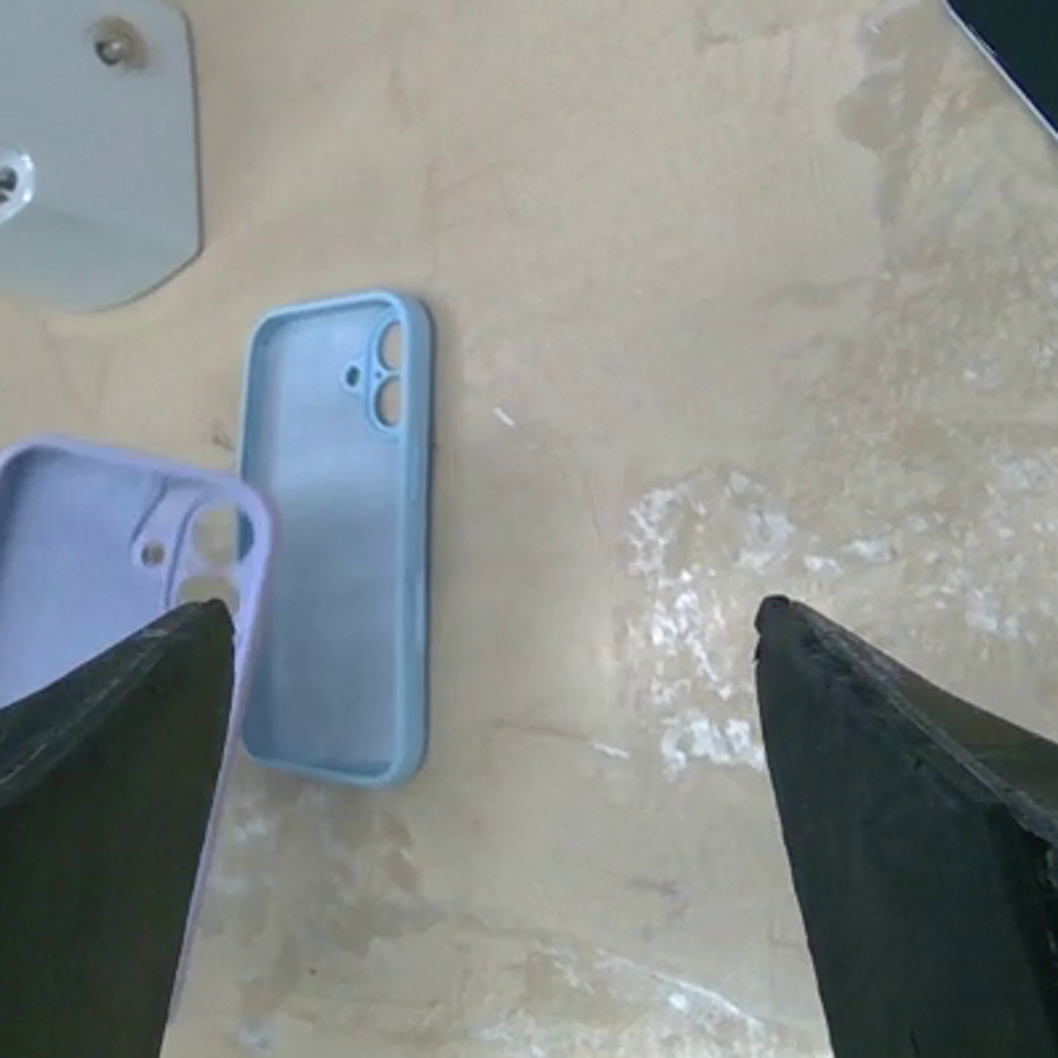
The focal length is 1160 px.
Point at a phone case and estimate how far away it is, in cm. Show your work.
Location: (337, 427)
Edges: (335, 299), (335, 782)
Apparent size = 782 - 299 = 483 px
Physical size ≈ 15.5 cm
Distance from the camera = focal length × physical size / apparent size = 1160 × 15.5 / 483 = 37.2 cm
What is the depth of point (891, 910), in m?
0.099
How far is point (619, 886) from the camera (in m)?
0.307
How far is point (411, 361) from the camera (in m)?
0.351
